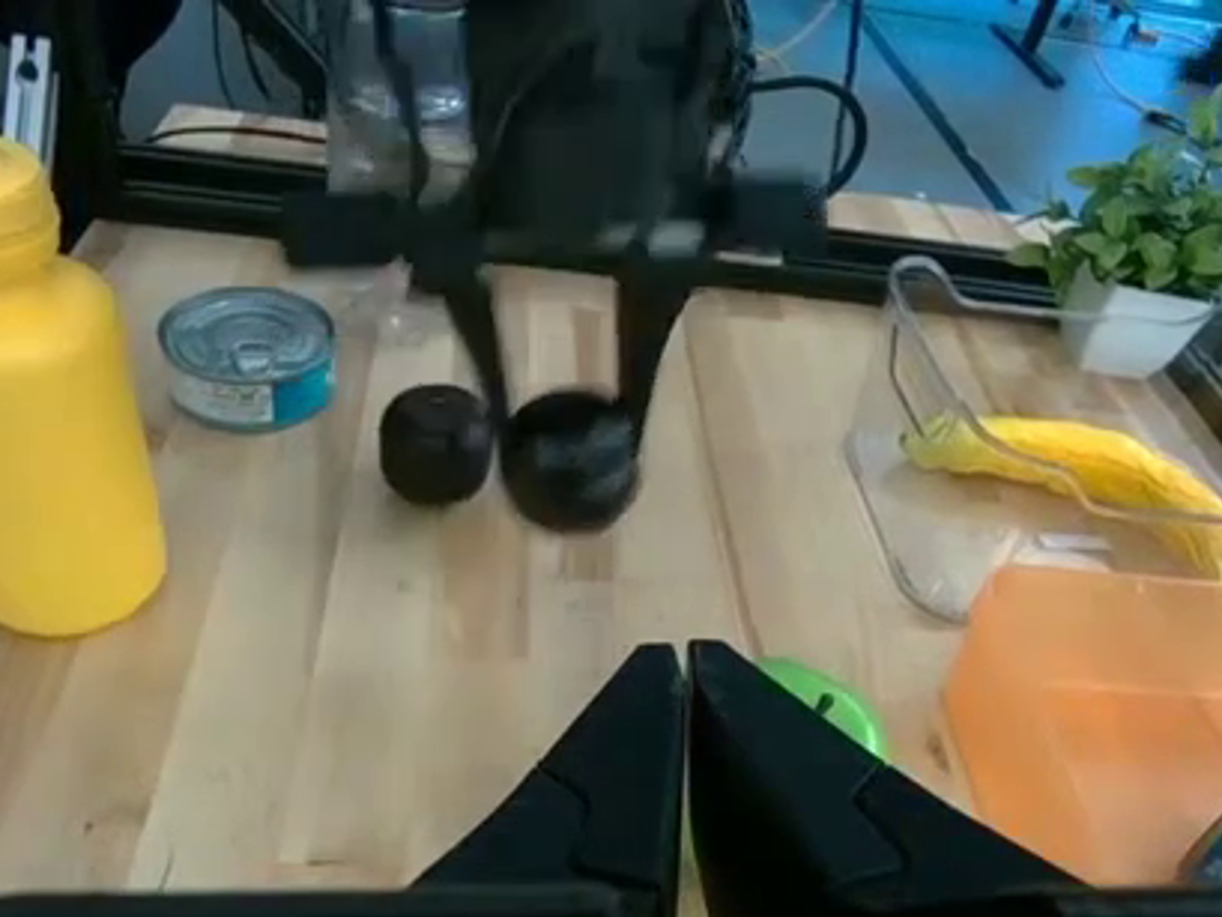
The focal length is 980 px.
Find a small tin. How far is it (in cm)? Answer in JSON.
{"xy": [243, 333], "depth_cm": 48.8}
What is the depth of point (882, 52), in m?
3.949
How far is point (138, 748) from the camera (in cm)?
35.1
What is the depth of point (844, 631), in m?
0.451
